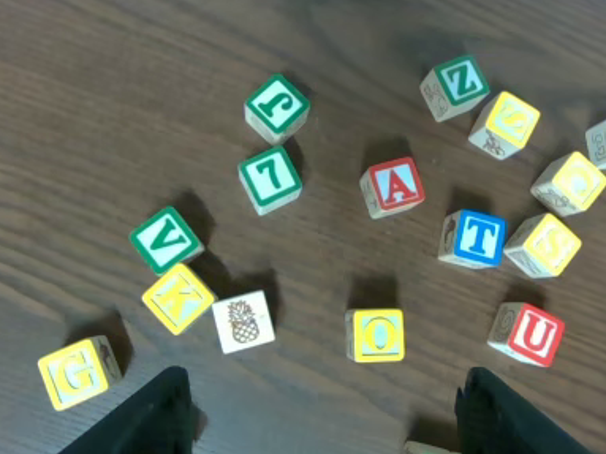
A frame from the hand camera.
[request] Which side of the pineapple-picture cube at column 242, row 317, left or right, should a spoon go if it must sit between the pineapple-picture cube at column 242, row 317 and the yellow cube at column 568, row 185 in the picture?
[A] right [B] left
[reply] [A] right
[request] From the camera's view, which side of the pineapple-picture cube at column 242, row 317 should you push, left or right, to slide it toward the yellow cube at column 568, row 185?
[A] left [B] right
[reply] [A] left
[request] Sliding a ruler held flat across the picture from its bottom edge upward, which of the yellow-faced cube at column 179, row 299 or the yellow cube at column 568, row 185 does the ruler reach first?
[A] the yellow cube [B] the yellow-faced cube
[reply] [B] the yellow-faced cube
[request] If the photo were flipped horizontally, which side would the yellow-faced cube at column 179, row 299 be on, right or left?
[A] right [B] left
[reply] [A] right
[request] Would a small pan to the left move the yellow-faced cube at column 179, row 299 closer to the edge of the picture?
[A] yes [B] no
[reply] [B] no
